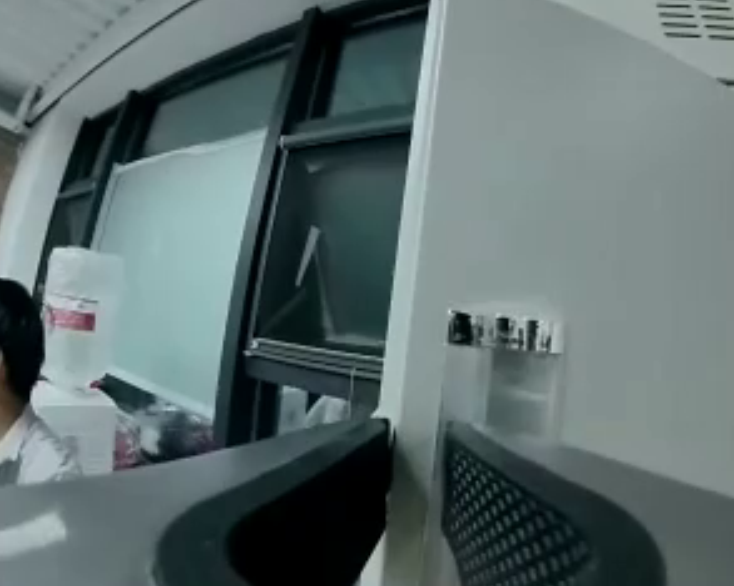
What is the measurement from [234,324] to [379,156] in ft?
2.625

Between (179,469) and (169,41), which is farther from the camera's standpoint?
(169,41)

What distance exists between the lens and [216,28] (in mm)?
1703

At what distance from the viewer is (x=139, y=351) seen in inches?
72.45

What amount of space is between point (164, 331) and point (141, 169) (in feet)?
3.589

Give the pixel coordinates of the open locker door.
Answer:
(630, 246)

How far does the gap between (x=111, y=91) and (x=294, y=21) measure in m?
1.739

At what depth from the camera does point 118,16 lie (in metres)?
1.941

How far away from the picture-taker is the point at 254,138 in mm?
1651

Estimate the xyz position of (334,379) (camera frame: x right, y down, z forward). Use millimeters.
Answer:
(-100, 261, 1149)

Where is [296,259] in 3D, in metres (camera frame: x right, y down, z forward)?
(-0.278, -0.131, 1.497)

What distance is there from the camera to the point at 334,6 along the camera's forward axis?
1.460 m

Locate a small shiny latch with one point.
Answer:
[499,336]

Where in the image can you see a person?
(1, 399)

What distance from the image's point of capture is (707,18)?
0.572 feet

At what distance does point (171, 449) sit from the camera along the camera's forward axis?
72.95 inches

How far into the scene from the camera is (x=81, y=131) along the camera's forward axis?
9.065 ft

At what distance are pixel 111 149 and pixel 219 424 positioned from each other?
2088 mm

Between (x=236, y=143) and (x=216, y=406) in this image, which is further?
(x=236, y=143)

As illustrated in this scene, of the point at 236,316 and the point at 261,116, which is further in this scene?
the point at 261,116
